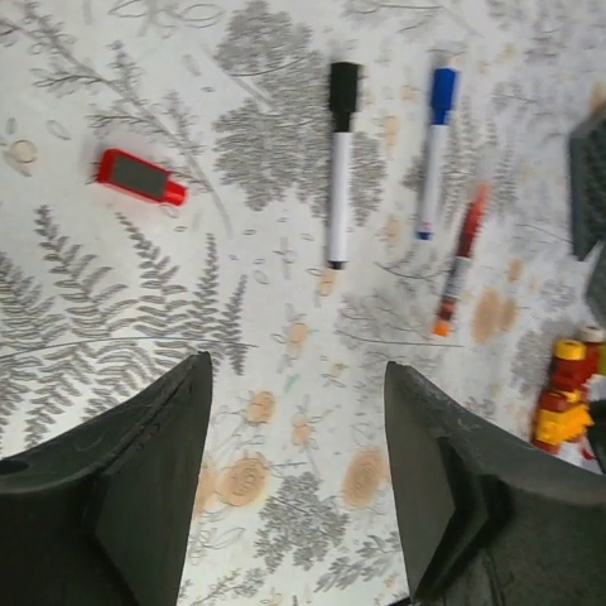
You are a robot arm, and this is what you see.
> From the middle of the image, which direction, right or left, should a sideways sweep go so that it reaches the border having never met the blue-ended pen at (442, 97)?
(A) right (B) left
B
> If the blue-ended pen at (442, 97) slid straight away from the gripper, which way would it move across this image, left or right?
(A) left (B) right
B
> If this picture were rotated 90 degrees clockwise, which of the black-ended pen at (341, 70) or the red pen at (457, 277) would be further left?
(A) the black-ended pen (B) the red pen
B
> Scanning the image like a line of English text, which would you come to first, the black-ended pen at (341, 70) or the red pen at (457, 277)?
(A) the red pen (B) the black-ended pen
B
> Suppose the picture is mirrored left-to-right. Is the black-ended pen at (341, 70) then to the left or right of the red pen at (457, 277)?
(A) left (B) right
B
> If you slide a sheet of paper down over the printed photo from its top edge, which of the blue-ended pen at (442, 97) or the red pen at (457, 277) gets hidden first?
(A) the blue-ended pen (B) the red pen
A
